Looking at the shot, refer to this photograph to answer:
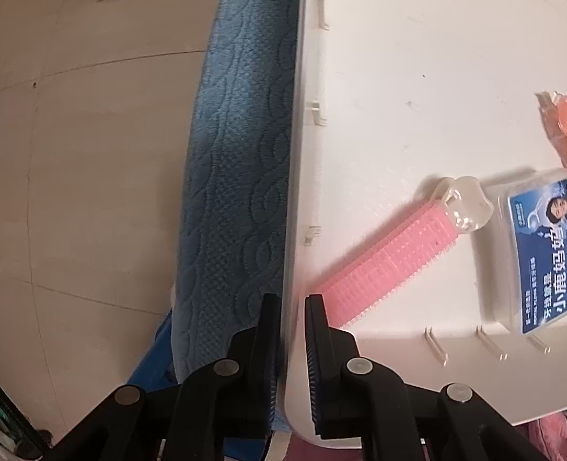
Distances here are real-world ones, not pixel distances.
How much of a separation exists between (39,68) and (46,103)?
201 millimetres

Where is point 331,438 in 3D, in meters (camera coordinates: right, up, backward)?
(0.012, -0.055, -0.071)

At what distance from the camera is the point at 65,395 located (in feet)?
3.639

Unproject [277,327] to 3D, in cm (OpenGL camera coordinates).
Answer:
(-0.2, -3.3, -10.6)

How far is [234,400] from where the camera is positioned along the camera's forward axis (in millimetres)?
74

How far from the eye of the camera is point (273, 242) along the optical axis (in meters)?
0.201

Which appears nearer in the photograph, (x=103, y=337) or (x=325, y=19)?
(x=325, y=19)

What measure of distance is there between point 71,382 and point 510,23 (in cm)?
168.6

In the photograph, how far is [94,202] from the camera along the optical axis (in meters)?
0.980

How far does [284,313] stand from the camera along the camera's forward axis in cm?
11.1

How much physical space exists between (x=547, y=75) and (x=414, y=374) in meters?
0.245

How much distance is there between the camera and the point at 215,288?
8.21 inches

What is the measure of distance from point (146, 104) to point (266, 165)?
931 millimetres

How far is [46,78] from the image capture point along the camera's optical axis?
3.109ft

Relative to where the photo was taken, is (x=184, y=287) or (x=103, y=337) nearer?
(x=184, y=287)

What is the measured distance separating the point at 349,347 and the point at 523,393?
13.6cm

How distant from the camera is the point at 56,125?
3.165 feet

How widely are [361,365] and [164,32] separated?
46.05 inches

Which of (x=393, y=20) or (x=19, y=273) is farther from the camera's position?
(x=19, y=273)

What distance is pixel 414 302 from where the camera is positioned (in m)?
0.196

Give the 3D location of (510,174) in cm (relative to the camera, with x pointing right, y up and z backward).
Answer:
(15.9, 3.8, -18.2)
